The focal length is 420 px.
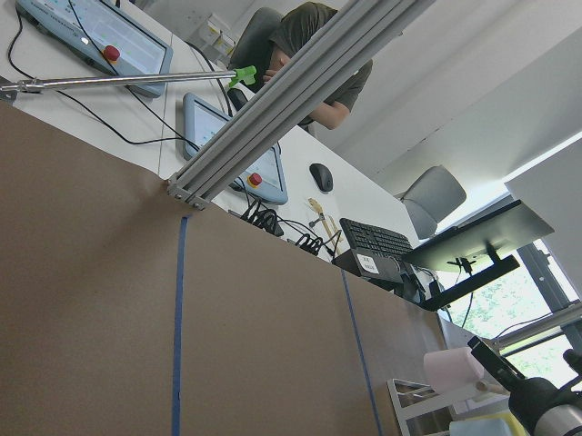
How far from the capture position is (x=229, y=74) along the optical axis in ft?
3.591

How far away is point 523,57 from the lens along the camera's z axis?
208.8cm

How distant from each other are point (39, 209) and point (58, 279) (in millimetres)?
87

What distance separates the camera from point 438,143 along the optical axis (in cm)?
239.4

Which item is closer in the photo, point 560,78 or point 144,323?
point 144,323

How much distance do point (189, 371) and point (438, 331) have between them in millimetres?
804

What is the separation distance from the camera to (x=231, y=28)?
7.971 feet

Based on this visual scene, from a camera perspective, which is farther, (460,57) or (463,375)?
(460,57)

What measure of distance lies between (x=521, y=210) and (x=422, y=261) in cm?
28.2

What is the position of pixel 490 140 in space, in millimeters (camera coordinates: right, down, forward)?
(1147, -462, 2433)

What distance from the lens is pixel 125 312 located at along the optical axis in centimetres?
48.3

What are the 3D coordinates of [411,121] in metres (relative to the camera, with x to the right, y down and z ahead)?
(0.693, -0.574, 2.442)

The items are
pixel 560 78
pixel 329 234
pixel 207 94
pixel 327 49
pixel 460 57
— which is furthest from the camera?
pixel 460 57

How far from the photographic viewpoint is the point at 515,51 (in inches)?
83.89

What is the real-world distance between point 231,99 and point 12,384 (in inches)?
37.85

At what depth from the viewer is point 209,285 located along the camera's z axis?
60.0 cm

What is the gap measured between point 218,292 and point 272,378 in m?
0.141

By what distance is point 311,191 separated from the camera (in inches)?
49.60

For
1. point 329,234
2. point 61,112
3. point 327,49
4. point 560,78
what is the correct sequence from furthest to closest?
point 560,78
point 329,234
point 61,112
point 327,49

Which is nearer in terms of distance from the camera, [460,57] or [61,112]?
[61,112]

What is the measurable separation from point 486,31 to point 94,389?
251.9 centimetres

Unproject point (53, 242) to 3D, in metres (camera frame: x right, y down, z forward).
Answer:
(-0.262, 0.025, 0.464)

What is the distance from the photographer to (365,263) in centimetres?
109.5
